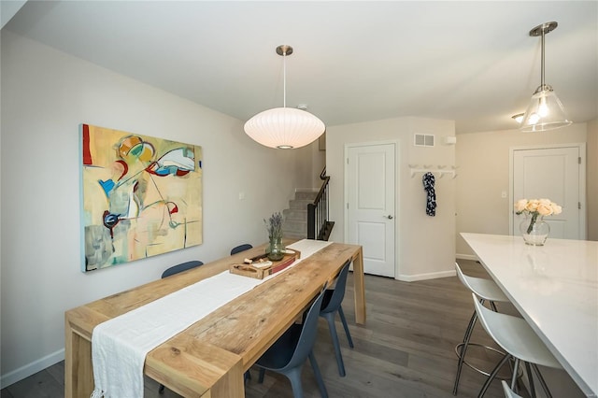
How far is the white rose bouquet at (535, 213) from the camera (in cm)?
194.8
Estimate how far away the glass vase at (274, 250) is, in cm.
193.0
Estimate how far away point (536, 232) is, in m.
2.008
